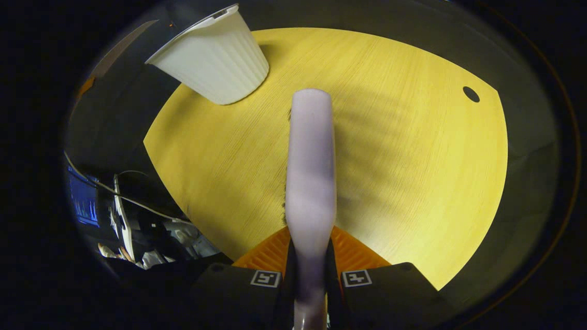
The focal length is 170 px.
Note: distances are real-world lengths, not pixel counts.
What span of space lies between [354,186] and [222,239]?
220mm

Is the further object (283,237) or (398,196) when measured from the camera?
(398,196)

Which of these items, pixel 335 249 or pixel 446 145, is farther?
pixel 446 145

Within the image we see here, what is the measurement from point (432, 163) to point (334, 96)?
0.576 feet

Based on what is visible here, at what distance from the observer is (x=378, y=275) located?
58 millimetres

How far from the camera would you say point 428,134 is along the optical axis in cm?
17.1

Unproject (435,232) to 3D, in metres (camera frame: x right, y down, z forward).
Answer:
(0.198, 0.111, 0.149)

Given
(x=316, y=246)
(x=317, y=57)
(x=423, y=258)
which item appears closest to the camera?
(x=316, y=246)

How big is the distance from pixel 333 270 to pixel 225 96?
277mm

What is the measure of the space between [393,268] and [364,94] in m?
0.231

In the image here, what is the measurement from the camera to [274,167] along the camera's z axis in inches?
8.49

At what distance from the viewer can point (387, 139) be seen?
18.5 centimetres

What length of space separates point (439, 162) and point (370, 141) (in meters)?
0.112

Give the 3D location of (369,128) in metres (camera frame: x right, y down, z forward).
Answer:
(0.097, -0.053, 0.193)

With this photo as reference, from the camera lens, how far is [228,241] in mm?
221

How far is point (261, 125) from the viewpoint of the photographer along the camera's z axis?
0.228 meters

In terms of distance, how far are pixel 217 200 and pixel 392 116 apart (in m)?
0.288

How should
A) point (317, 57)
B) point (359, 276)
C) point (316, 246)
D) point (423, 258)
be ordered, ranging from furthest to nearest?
1. point (317, 57)
2. point (423, 258)
3. point (316, 246)
4. point (359, 276)

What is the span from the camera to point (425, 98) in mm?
175

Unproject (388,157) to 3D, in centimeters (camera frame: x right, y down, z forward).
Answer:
(11.8, -1.1, 18.2)

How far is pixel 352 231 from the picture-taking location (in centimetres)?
18.1

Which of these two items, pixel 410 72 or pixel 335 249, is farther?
pixel 410 72

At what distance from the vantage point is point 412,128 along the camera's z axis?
0.178 meters
